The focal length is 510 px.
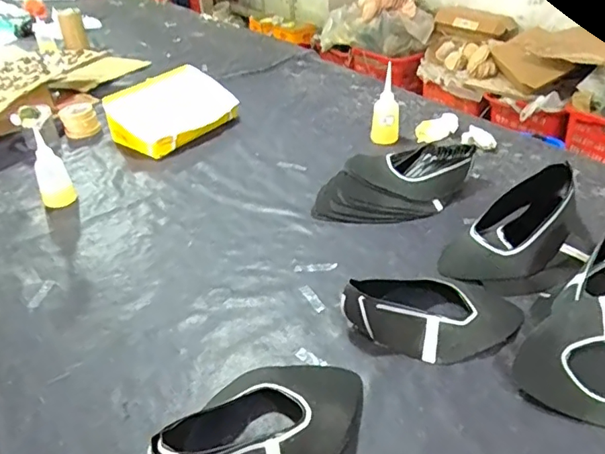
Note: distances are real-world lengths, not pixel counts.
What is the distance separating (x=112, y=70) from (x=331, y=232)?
1.150 metres

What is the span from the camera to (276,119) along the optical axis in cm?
136.9

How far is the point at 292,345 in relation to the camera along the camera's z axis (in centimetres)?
73.3

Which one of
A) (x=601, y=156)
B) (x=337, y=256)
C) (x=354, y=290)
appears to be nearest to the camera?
(x=354, y=290)

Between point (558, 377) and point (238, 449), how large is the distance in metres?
0.411

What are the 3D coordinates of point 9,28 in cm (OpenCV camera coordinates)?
(-120.9, -81.8, 211.7)

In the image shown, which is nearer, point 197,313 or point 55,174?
point 197,313

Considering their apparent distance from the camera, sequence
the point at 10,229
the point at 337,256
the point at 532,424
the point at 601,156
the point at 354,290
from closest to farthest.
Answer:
the point at 532,424 < the point at 354,290 < the point at 337,256 < the point at 10,229 < the point at 601,156

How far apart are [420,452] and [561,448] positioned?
16.1cm

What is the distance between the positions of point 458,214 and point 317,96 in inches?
26.38

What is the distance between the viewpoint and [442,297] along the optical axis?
2.579 feet

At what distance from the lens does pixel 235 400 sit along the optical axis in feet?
2.096

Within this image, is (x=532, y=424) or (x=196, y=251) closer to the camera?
(x=532, y=424)

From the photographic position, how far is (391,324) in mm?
716

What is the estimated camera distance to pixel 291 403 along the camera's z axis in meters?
0.637

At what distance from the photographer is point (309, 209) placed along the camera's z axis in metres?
1.033

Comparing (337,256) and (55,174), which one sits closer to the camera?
(337,256)

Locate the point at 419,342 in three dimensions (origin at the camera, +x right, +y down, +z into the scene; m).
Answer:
(0.161, 0.159, 0.708)

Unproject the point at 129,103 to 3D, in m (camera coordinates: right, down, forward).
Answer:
(-0.425, -0.303, 1.261)

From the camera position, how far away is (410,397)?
665mm

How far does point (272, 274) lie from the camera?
861 mm

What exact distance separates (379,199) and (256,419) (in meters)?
0.490

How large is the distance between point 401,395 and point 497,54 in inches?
92.56
